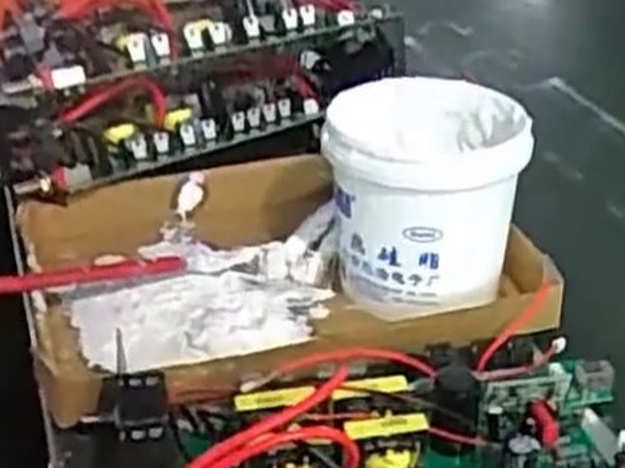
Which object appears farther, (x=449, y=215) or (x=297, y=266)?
(x=297, y=266)

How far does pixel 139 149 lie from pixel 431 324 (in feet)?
0.94

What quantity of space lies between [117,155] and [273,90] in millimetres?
148

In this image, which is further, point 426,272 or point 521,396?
point 426,272

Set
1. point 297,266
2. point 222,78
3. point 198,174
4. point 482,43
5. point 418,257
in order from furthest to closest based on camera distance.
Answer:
point 482,43 > point 222,78 > point 198,174 > point 297,266 > point 418,257

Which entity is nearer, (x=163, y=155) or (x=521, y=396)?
(x=521, y=396)

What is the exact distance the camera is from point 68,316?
64.9 cm

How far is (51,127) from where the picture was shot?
70.4cm

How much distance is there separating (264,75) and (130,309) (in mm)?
265

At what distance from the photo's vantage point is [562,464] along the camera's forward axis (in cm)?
49.5

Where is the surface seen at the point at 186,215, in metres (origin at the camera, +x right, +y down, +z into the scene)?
(-0.092, -0.013, 0.754)

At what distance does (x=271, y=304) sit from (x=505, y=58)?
64.9cm

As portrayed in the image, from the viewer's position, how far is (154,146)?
0.75 metres

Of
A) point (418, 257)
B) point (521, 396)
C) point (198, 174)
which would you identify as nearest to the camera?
point (521, 396)

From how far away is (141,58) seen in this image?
0.71m

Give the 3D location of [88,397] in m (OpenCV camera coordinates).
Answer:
(-0.122, 0.090, 0.553)

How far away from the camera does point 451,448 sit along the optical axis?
50.8 centimetres

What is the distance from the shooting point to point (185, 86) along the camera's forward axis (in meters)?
0.82

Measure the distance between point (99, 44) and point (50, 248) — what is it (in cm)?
14.6

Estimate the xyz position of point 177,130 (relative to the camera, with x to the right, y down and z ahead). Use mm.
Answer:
(-98, -75, 756)

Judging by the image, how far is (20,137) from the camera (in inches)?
27.58

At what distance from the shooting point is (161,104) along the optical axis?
767mm

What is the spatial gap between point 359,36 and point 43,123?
9.73 inches
